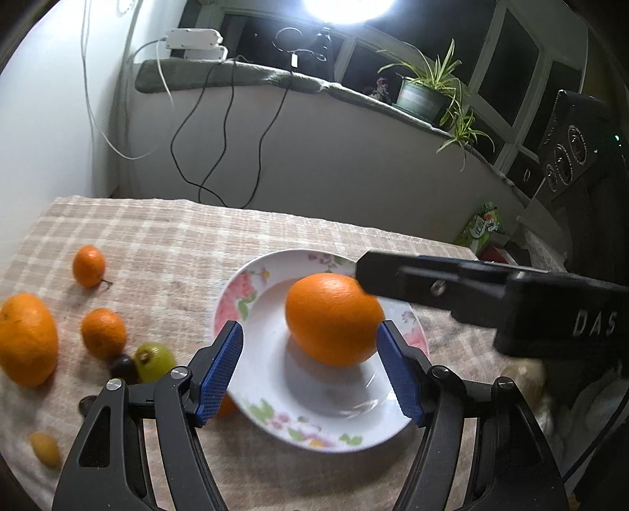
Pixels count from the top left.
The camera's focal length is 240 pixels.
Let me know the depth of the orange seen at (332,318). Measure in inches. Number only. 5.8
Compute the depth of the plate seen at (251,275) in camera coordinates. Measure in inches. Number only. 7.7
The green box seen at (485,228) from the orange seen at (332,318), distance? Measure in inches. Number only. 35.1
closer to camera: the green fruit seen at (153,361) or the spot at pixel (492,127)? green fruit seen at (153,361)
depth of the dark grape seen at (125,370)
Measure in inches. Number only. 4.6
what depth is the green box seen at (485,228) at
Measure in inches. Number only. 28.9
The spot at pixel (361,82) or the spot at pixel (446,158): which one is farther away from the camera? spot at pixel (361,82)
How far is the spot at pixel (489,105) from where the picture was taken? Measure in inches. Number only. 42.6
